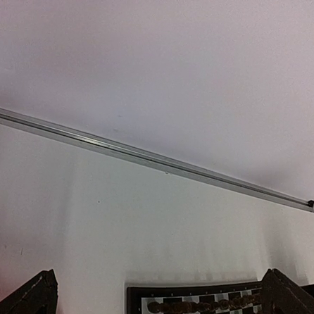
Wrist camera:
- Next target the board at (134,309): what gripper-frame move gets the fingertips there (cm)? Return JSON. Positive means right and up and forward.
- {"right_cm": -3.2, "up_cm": -19.5, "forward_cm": 10.0}
